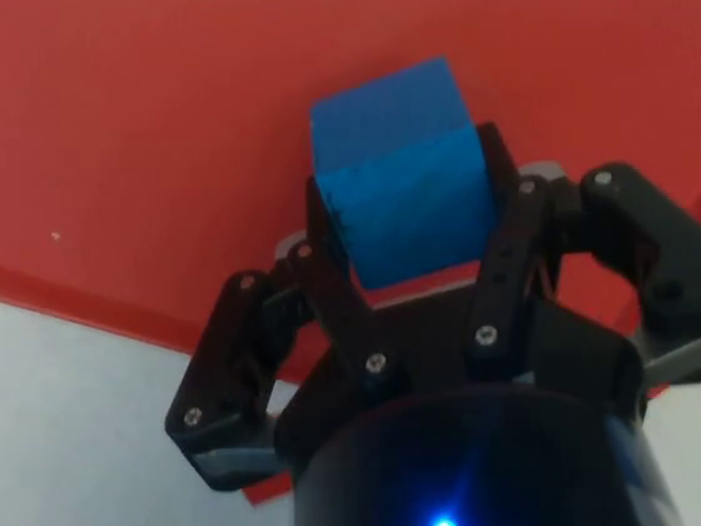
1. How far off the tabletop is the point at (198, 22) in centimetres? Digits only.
0.0
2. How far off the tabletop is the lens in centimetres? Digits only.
30.0
